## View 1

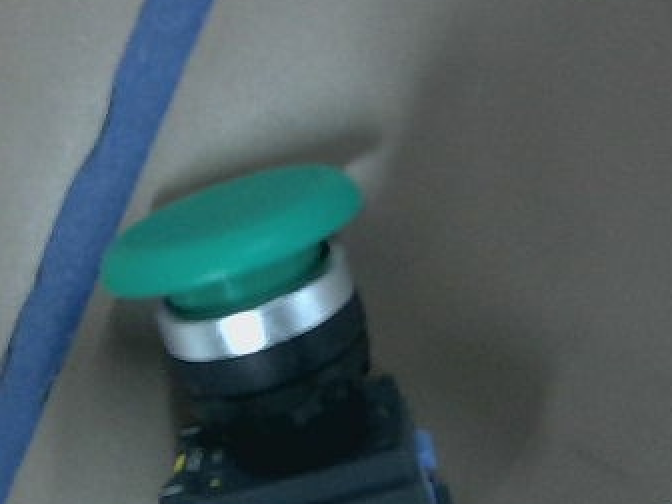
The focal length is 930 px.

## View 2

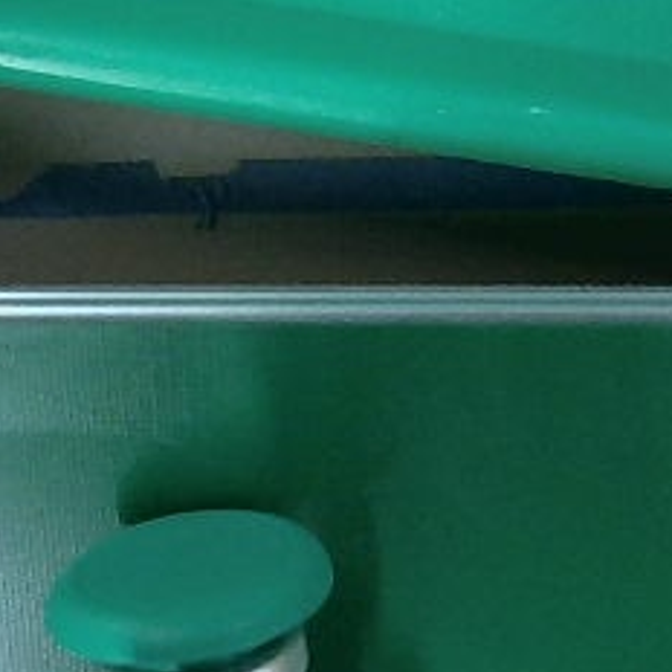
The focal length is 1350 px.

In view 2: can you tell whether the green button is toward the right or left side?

Left

